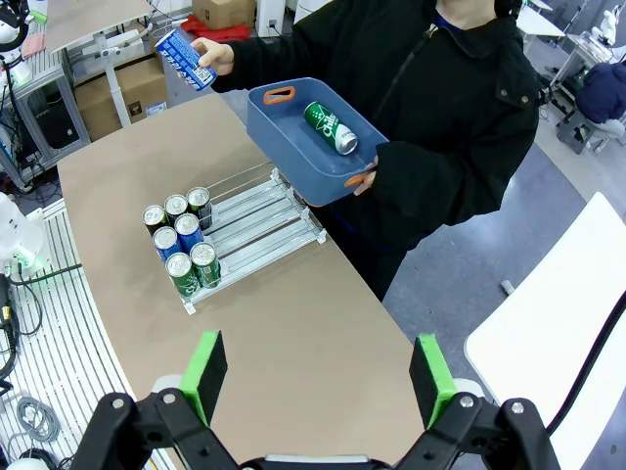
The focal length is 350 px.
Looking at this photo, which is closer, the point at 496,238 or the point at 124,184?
the point at 124,184

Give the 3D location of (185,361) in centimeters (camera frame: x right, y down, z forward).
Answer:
(-27.4, 25.3, 70.0)

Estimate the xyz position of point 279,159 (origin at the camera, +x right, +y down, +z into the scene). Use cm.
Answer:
(-6.3, -16.4, 66.4)

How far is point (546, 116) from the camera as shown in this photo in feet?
9.91

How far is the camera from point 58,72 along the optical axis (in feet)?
4.26

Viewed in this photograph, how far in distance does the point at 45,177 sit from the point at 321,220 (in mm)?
1938

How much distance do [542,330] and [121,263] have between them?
3.803 ft

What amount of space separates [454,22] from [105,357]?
1119 millimetres

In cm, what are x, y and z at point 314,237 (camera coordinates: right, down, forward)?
(0.6, -1.7, 88.2)

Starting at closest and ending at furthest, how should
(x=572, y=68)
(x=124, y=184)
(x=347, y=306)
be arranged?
(x=347, y=306)
(x=124, y=184)
(x=572, y=68)

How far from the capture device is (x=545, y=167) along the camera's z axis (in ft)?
8.44

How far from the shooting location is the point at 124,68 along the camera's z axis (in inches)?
72.05

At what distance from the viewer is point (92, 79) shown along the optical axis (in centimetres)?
176.3

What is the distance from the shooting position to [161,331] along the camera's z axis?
72.2 cm

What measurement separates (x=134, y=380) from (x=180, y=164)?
0.59 meters

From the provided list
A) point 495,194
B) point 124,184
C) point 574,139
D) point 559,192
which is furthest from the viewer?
point 574,139

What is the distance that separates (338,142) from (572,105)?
423.5 centimetres

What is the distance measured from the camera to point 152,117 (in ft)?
3.33

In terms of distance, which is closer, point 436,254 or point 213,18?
point 436,254

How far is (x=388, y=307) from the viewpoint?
1.79 meters

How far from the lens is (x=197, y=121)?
1.03 metres

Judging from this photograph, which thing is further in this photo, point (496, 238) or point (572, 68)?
point (572, 68)

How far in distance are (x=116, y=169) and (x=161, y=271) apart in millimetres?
372
